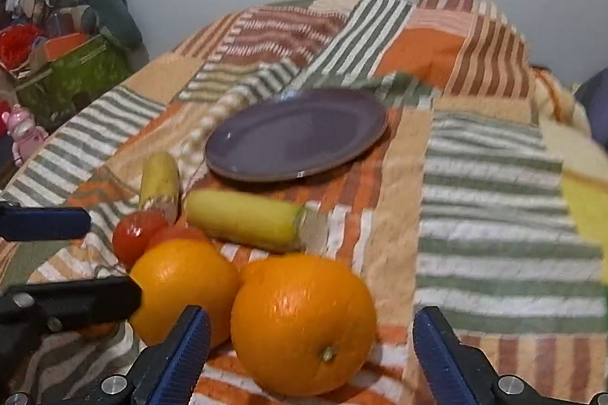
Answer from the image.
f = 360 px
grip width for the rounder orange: 2.6 inches
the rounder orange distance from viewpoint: 5.5 inches
